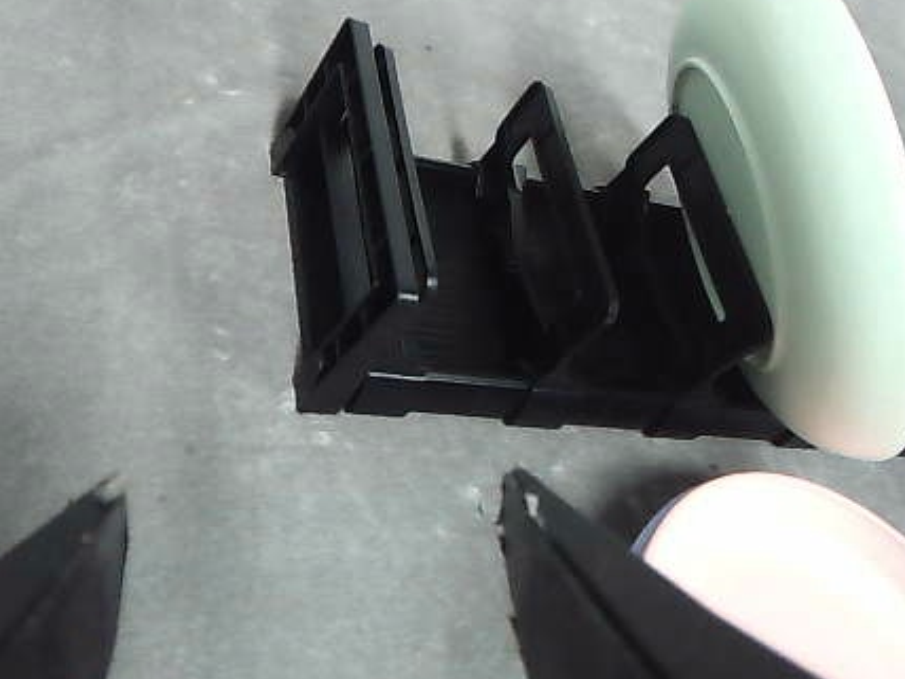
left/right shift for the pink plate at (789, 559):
Right 18.3 cm
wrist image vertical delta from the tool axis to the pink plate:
Down 16.5 cm
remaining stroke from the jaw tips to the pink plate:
20.9 cm
